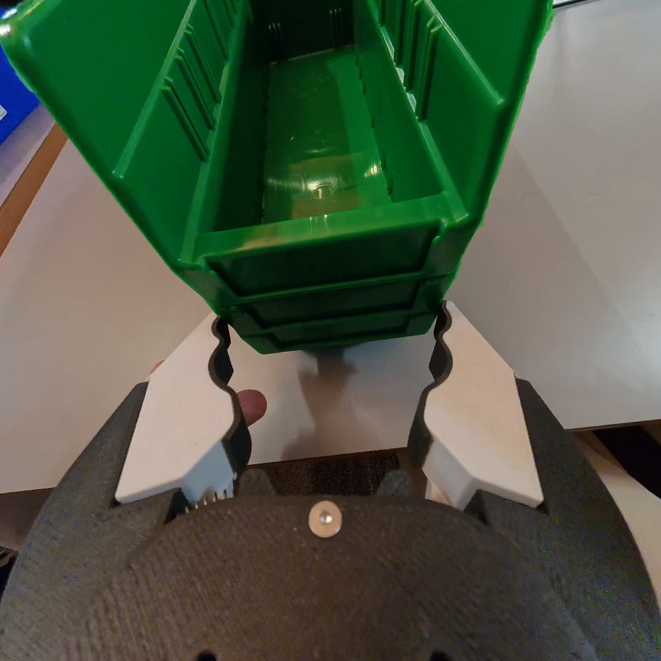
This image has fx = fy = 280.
Which is closer: pixel x=356, y=32, the nested green bins seen at x=322, y=179? Reply in plain English.
Answer:
From the camera's viewpoint, the closer of pixel x=356, y=32 and the nested green bins seen at x=322, y=179 is the nested green bins seen at x=322, y=179.
what is distance of pixel x=475, y=307 to the camera
Reply in plain English.
Answer:
Looking through the camera, pixel x=475, y=307 is about 18.4 centimetres away.
Looking at this photo, what's the depth of pixel x=175, y=242? Reply in plain English.
Answer:
The camera is separated from pixel x=175, y=242 by 9.0 centimetres.
